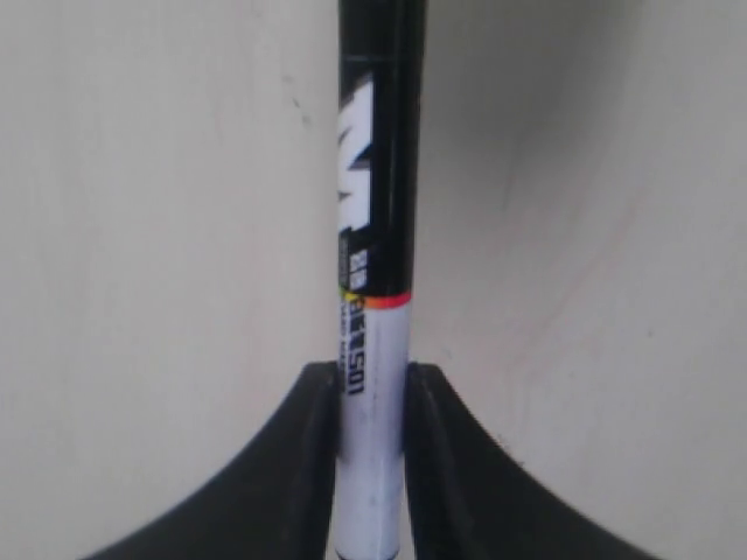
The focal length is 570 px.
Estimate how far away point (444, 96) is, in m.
0.140
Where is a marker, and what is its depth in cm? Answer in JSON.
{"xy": [382, 32], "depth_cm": 8.6}
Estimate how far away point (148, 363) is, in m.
0.196
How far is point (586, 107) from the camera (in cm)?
13.3
